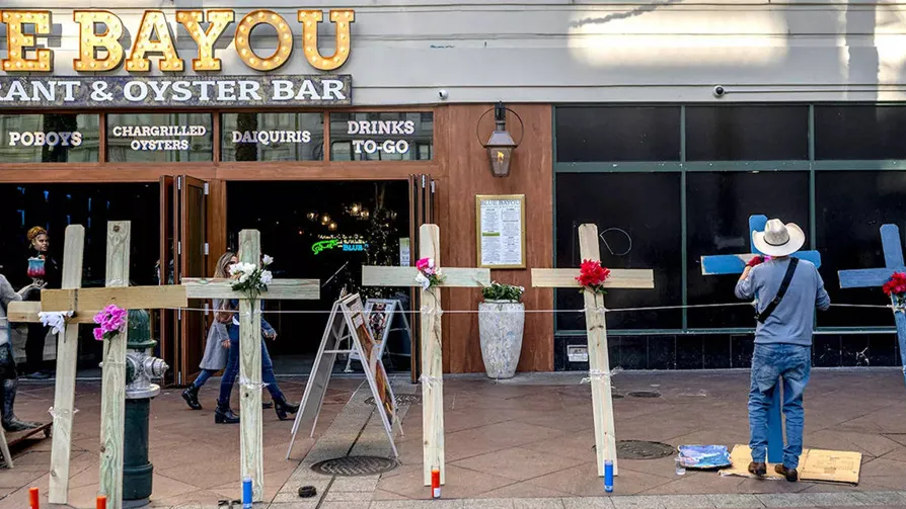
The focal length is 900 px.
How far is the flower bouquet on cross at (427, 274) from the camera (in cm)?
643.0
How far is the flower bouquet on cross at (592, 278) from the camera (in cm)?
644.9
